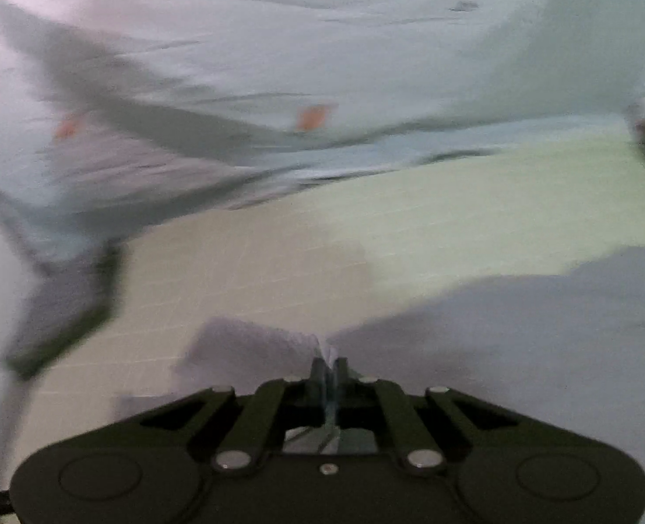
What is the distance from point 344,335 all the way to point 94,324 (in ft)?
1.24

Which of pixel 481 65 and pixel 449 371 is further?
pixel 481 65

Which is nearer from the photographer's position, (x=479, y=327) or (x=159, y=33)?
(x=479, y=327)

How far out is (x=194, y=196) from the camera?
22.48 inches

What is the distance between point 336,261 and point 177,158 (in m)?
0.38

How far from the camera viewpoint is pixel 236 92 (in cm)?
44.0

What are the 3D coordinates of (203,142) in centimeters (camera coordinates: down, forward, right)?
(-20.8, 51.0, -20.5)

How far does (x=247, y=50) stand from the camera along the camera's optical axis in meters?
0.40

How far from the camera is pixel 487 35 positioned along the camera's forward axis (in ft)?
1.17

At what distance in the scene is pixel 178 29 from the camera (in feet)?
1.19

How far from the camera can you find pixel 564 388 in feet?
0.54

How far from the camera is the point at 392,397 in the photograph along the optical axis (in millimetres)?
83

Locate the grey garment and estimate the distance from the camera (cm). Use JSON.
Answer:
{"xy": [523, 331], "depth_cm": 21.0}

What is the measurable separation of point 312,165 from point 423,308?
363mm

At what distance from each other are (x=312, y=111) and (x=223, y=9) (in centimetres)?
21.9

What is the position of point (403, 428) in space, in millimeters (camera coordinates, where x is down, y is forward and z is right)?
(37, 65, 18)

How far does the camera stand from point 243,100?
0.45 metres

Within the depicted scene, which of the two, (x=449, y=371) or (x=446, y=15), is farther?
(x=446, y=15)
